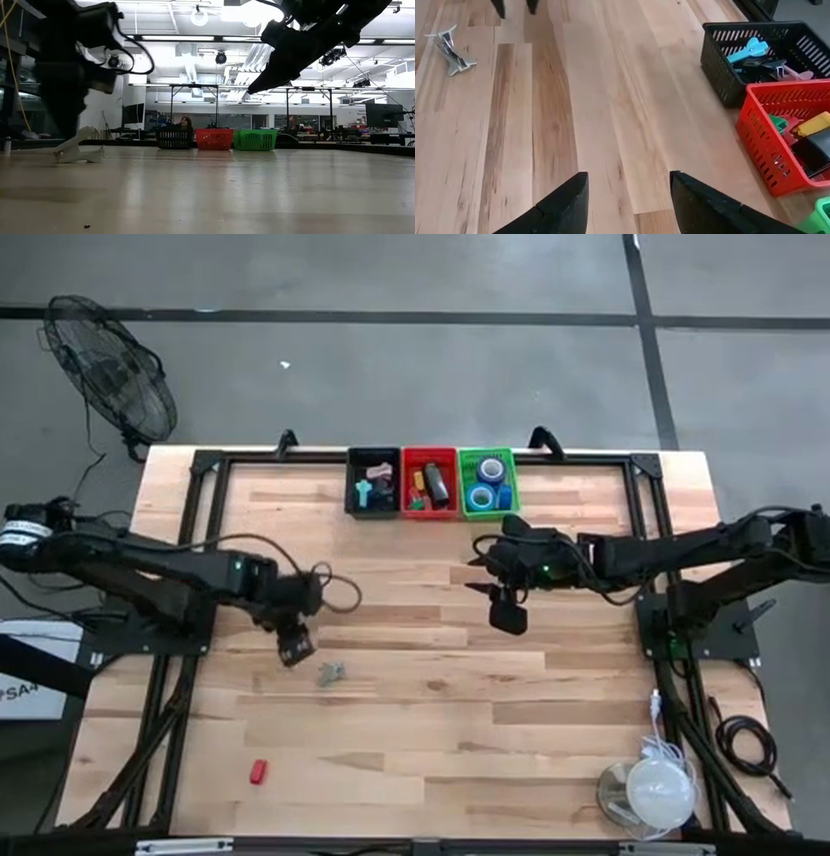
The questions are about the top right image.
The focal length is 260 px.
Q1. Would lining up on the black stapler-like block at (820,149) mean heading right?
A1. yes

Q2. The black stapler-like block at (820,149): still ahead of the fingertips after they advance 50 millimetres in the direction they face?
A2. yes

